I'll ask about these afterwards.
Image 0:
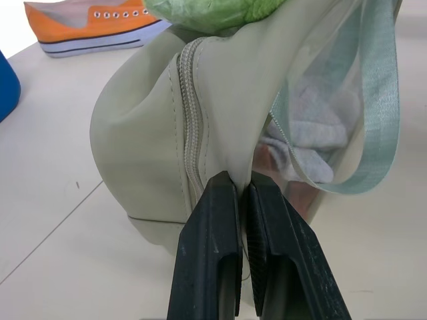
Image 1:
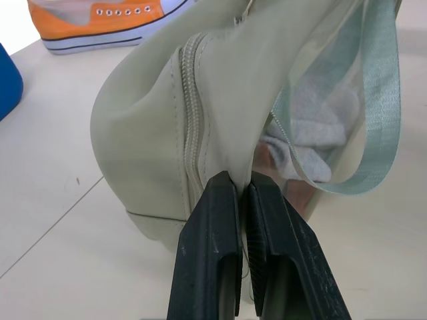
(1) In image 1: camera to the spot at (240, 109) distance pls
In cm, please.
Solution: 8.9 cm.
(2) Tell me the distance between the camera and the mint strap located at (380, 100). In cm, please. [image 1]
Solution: 19.1 cm.
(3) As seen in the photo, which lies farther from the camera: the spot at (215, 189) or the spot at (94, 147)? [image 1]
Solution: The spot at (94, 147).
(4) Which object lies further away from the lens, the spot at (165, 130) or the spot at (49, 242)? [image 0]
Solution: The spot at (49, 242).
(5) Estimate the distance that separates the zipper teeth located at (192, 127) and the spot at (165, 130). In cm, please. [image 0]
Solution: 1.2 cm.
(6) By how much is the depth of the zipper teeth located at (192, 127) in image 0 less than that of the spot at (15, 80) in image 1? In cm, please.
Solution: 26.0 cm.
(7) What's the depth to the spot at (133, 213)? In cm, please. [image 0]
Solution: 14.3 cm.
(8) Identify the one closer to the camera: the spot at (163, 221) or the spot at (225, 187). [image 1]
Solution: The spot at (225, 187).
